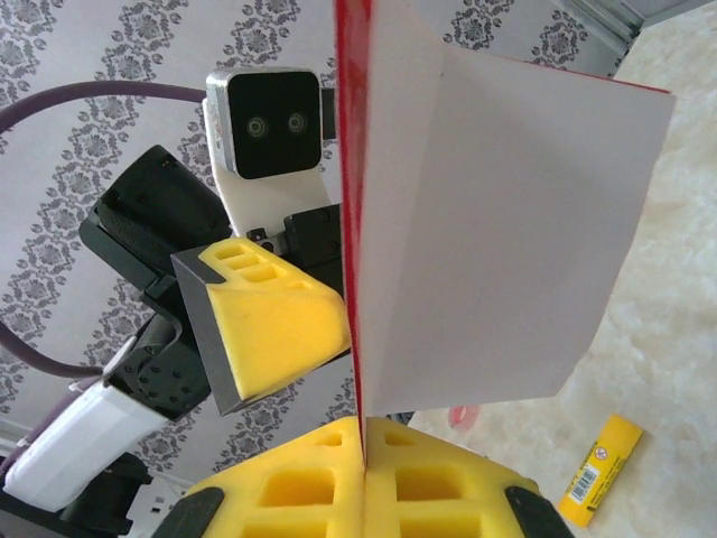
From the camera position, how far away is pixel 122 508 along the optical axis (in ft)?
1.31

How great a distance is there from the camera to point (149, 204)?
23.6 centimetres

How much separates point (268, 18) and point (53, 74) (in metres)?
0.30

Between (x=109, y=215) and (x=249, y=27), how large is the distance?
0.50 metres

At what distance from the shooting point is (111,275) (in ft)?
2.20

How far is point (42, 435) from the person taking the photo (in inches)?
13.88

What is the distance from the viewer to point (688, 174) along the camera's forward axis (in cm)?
43.8

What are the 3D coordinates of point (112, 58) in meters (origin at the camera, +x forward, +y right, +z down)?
(0.602, -0.340, -0.296)

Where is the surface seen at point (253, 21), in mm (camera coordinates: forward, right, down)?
(618, -148, -356)

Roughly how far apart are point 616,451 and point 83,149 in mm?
733

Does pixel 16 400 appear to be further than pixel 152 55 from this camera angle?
Yes

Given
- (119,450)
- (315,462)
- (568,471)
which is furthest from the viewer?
(568,471)

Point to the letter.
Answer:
(504,224)

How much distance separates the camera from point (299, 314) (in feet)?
0.38

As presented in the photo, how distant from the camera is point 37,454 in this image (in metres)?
0.34

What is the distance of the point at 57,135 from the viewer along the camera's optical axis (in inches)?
24.12

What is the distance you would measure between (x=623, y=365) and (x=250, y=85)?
15.96 inches

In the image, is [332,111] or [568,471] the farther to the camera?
[568,471]
